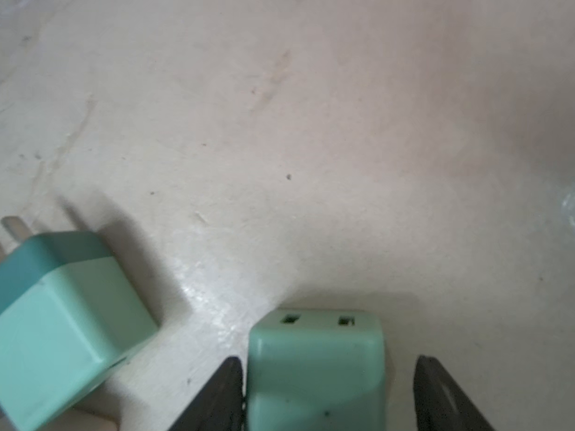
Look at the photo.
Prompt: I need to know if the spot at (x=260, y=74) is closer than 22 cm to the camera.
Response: yep

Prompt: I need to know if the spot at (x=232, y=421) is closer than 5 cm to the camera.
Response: nope

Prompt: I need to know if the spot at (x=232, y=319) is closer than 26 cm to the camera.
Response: yep

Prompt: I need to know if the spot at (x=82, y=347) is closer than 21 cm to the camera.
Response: yep

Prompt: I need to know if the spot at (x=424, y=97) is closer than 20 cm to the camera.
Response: yep

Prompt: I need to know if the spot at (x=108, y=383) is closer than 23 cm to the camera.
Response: yep

